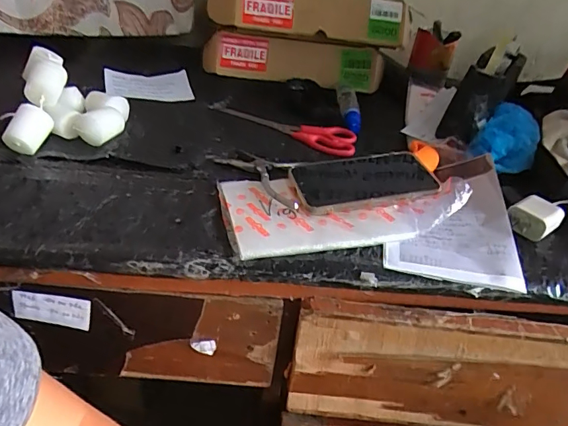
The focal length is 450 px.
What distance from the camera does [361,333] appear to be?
0.412m

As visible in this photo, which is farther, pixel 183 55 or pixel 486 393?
pixel 183 55

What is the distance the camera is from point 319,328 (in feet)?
1.353

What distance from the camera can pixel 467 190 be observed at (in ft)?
1.565

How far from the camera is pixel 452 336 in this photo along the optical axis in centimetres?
40.7

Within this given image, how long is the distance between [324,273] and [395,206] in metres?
0.128

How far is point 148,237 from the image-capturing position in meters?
0.406

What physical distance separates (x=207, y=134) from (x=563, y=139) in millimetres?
460

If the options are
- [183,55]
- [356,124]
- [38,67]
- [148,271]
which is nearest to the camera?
[148,271]

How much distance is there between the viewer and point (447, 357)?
1.360 ft

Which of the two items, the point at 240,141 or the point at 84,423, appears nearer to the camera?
the point at 84,423

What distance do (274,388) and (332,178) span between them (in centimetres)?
25.8

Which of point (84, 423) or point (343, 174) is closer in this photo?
point (84, 423)

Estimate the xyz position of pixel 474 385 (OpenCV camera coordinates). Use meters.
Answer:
(0.181, 0.164, 0.425)

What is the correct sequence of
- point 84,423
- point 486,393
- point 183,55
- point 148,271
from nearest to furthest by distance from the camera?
point 84,423 < point 148,271 < point 486,393 < point 183,55

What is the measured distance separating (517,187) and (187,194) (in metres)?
0.382

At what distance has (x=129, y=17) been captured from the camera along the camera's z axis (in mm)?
715

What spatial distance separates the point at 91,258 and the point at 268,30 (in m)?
0.468

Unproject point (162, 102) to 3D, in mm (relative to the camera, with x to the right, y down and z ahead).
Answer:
(-167, -152, 619)

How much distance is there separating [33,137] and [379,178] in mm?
378

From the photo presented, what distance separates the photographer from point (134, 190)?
1.523ft

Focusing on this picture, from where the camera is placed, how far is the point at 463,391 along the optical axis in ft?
1.405

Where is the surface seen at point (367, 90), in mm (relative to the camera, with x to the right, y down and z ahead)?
(144, -210, 769)
